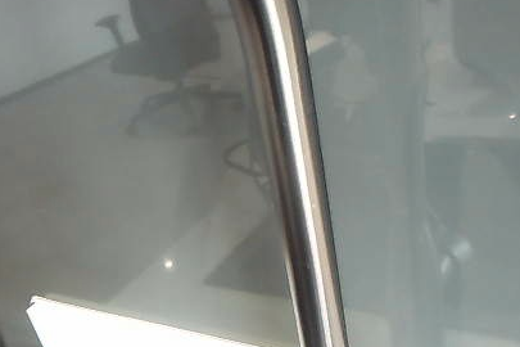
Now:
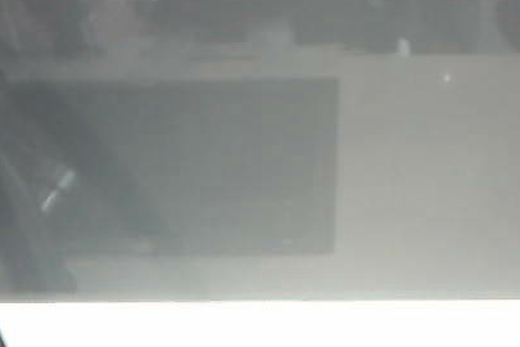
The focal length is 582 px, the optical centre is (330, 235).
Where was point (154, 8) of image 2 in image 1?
out of view
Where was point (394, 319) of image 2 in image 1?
out of view
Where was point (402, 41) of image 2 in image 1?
out of view
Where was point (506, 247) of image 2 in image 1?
out of view
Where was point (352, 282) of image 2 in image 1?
out of view
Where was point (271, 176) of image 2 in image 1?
out of view
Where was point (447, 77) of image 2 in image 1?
out of view
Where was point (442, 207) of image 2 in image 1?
out of view
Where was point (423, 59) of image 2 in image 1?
out of view
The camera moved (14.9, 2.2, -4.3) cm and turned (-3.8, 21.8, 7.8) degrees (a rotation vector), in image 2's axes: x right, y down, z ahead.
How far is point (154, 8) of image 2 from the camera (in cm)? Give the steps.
Same point in image 1: out of view, so can't triangulate
Estimated depth ≈ 30.6 cm
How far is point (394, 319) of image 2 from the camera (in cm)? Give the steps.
Same point in image 1: out of view, so can't triangulate
Estimated depth ≈ 42.3 cm
